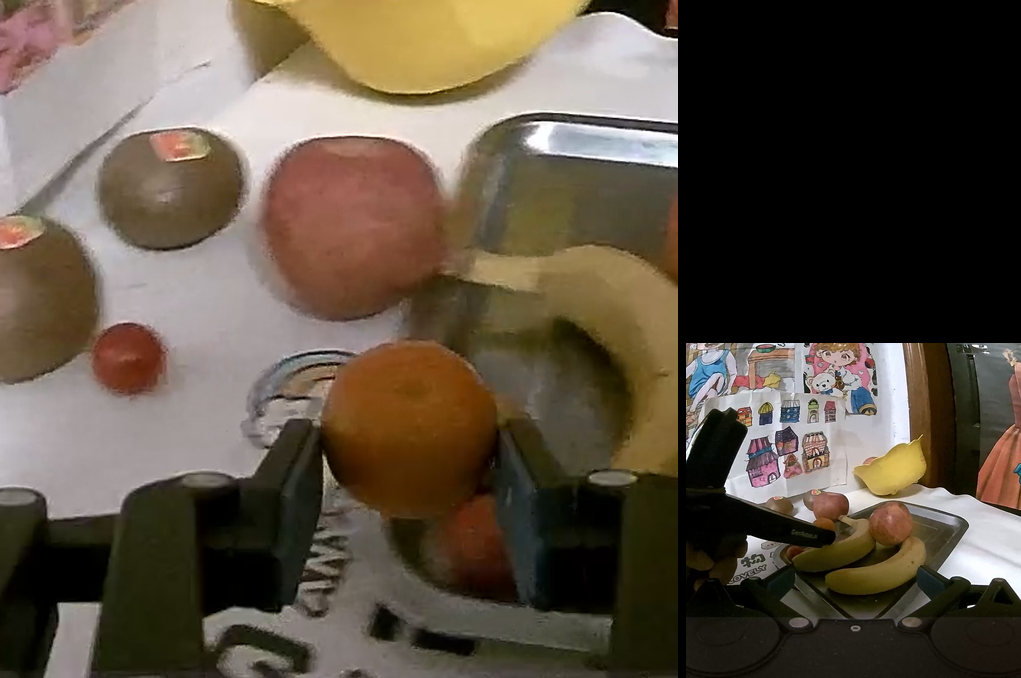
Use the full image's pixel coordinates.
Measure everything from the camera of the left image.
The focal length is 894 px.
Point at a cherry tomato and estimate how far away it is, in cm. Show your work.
Position in the image: (130, 357)
Edge pixels: (128, 322), (128, 396)
Apparent span = 396 - 322 = 74 px
Real span ≈ 2.4 cm
Distance from the camera = focal length * real span / apparent span = 894 * 2.4 / 74 = 29.0 cm
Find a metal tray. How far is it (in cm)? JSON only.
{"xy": [653, 150], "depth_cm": 43.2}
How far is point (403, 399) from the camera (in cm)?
15.2
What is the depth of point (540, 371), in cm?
30.2
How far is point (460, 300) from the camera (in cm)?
32.0
